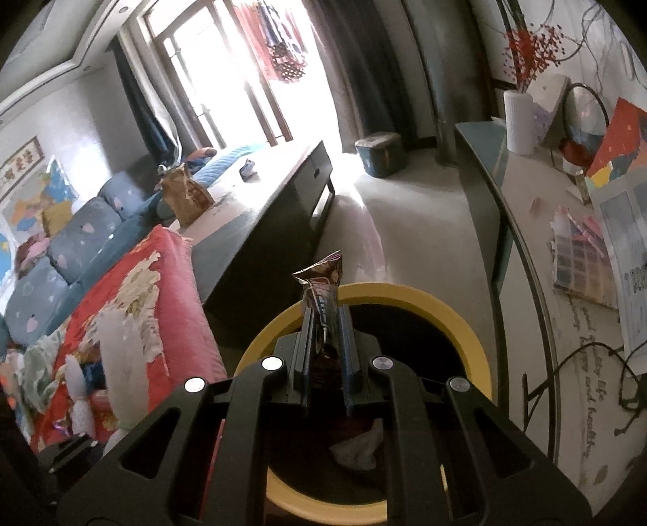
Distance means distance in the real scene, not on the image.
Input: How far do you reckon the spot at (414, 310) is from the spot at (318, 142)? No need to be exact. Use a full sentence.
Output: From the spot at (414, 310) to the spot at (318, 142) it is 1.27 m.
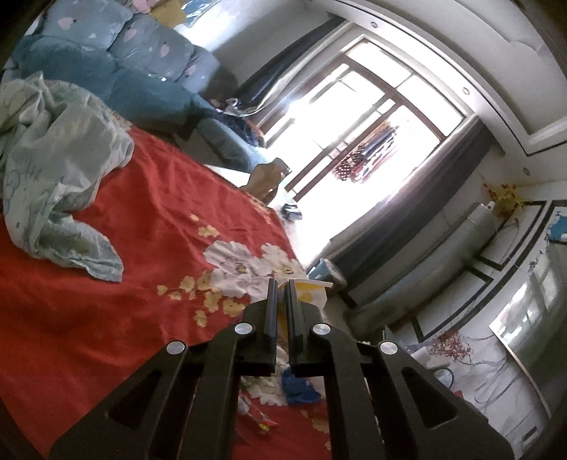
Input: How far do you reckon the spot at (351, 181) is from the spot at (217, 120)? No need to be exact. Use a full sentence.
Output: From the spot at (351, 181) to the spot at (217, 120) it is 1.95 m.
